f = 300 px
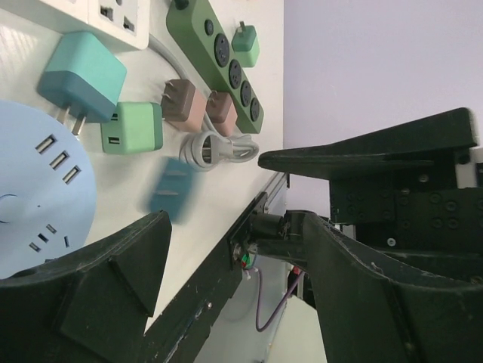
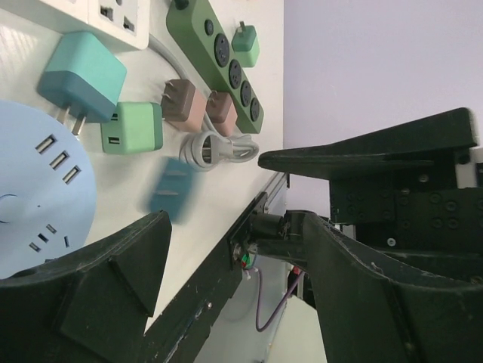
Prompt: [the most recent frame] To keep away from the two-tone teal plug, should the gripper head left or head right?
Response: right

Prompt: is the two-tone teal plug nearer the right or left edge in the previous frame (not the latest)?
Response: left

